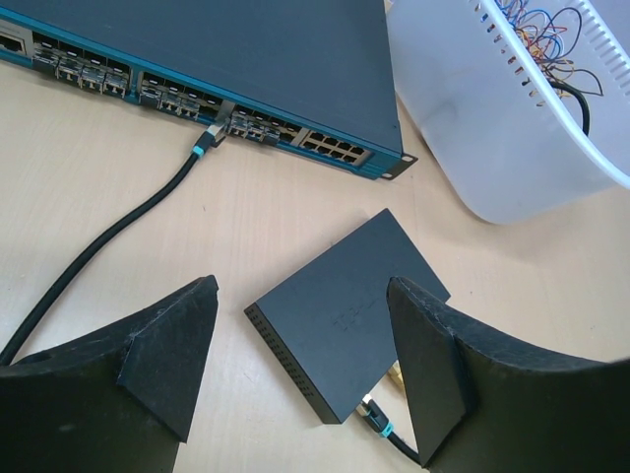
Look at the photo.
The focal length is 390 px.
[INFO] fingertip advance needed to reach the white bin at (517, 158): 20.7 centimetres
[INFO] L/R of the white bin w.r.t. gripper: Right
